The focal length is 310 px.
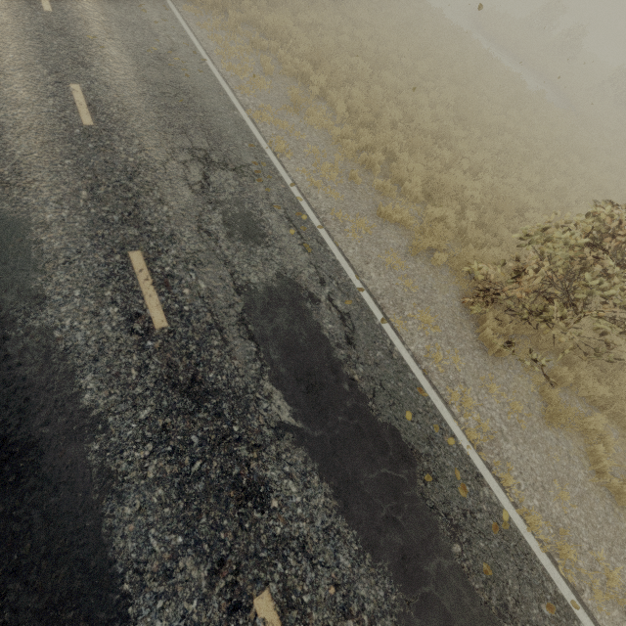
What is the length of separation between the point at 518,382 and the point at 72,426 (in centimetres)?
748

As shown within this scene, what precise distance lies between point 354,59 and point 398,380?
1294 centimetres

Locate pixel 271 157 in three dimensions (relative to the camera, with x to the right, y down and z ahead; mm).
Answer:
(-1023, -3815, 7703)

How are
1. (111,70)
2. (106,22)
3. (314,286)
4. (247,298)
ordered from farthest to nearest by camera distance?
(106,22), (111,70), (314,286), (247,298)

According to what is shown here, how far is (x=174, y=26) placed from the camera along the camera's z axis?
32.3 feet

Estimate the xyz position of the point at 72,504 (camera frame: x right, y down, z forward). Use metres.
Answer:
(-2.55, 2.03, 3.33)

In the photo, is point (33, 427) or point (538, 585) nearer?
point (33, 427)

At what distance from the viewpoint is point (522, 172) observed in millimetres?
11461

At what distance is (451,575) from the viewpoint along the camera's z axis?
13.1ft

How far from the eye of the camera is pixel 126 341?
14.3ft

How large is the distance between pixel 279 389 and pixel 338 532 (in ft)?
6.32

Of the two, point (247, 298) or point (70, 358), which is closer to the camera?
point (70, 358)

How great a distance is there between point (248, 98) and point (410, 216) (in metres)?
5.92

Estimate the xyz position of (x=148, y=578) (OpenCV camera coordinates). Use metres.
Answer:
(-1.68, 2.71, 3.19)

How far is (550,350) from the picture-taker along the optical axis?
7.18 metres

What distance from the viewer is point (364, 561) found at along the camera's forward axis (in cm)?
378

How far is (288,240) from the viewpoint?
632cm

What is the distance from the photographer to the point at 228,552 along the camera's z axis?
11.4 feet

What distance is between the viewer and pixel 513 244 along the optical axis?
8836 millimetres

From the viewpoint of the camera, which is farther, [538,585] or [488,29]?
[488,29]

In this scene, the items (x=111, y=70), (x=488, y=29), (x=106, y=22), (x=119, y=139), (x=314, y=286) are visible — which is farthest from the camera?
(x=488, y=29)

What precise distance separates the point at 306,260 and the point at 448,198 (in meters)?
5.34

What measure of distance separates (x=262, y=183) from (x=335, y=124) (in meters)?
4.53
